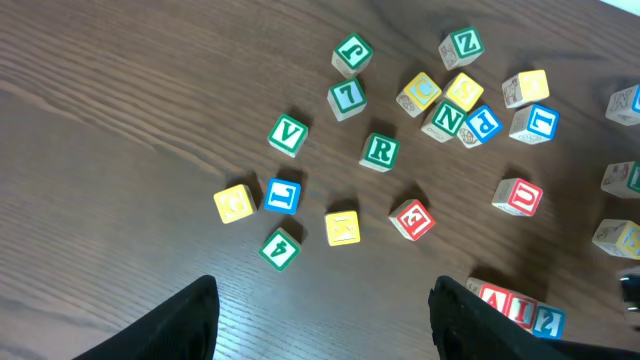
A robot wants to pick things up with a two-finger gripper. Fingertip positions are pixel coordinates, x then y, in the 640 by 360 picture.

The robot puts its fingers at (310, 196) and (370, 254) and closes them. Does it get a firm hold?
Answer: Yes

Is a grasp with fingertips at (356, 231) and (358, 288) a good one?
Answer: No

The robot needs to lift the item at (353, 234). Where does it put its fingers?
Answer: [[315, 230], [364, 222]]

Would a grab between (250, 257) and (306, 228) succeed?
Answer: Yes

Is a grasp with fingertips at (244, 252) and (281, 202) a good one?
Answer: No

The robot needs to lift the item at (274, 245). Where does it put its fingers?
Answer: [[262, 229], [300, 264]]

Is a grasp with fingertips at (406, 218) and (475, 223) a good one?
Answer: No

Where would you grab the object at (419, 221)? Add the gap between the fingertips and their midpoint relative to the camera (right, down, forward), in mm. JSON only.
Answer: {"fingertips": [[388, 234], [426, 203]], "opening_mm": 52, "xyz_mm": [89, 40, 341]}

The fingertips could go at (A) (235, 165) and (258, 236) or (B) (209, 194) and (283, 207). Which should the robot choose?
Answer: A

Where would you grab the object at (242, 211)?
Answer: [[233, 172], [242, 236]]

